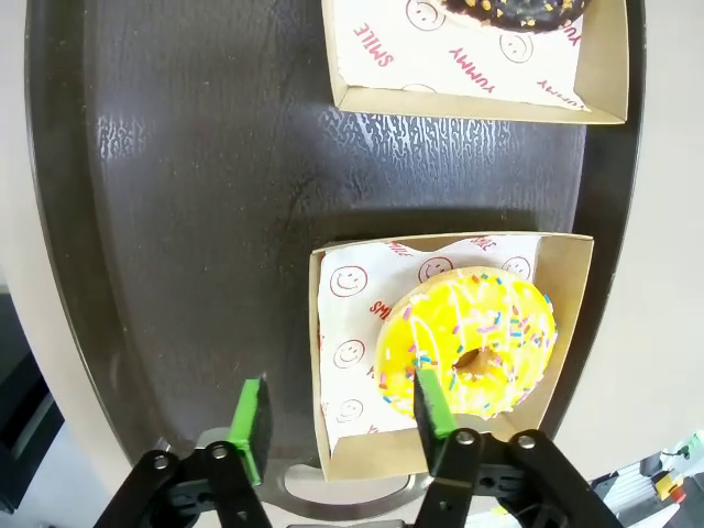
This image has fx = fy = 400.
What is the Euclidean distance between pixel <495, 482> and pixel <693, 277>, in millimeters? Roughly 273 mm in a straight line.
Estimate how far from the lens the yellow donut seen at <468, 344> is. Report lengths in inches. It's about 6.8 in away.
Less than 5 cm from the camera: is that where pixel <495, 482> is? Nope.
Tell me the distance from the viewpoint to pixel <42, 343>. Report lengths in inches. 7.9 in or so.
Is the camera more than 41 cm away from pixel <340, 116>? Nope.
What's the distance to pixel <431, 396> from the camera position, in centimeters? Roughly 12.3 cm from the viewpoint.
